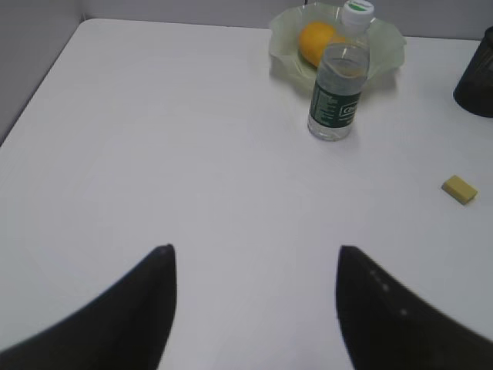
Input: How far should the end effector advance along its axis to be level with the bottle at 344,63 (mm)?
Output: 345mm
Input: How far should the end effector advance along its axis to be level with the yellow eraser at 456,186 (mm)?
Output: 311mm
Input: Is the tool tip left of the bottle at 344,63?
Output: Yes
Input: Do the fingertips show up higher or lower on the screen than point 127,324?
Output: Higher
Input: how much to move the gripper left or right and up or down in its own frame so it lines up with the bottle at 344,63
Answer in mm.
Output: Right by 106mm, then up by 33mm
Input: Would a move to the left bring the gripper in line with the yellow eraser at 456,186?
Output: No
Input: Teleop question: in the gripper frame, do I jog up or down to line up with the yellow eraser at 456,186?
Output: Down
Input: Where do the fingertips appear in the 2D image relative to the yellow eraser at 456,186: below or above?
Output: Below
